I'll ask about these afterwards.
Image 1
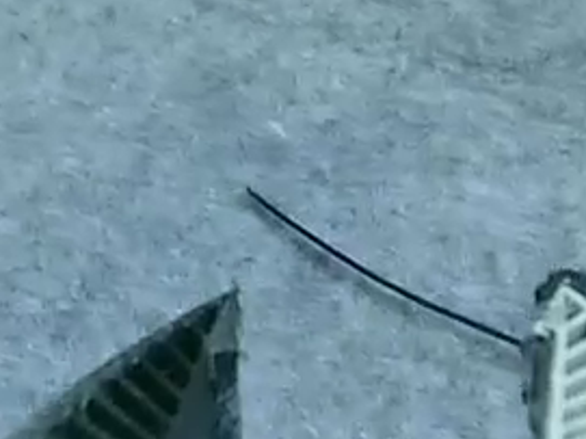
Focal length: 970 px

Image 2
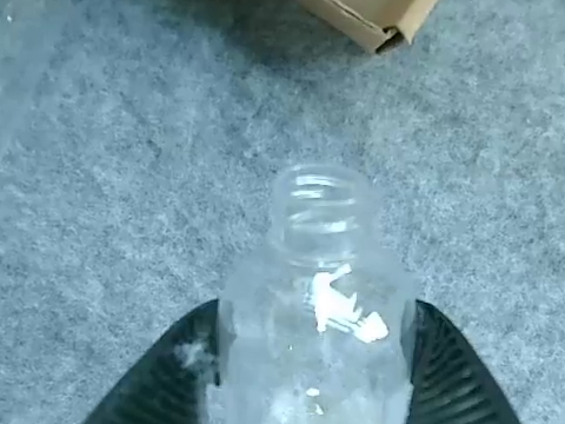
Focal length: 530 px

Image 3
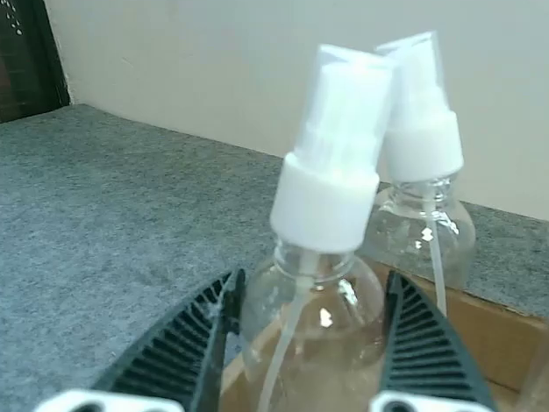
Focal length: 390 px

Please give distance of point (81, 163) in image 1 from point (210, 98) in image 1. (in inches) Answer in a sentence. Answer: My estimate is 1.5 in.
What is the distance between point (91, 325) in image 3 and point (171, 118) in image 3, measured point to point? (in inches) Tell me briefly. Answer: 12.7 in or so.
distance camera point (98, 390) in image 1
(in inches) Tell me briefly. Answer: Roughly 4.4 in.
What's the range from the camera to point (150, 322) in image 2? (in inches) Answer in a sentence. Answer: It's 8.2 in away.
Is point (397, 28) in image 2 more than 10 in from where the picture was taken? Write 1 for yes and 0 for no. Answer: 0
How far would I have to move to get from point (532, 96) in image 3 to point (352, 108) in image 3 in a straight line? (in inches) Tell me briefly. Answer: Around 10.0 in, point to point.
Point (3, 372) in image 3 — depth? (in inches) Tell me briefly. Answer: Estimated at 7.6 in.
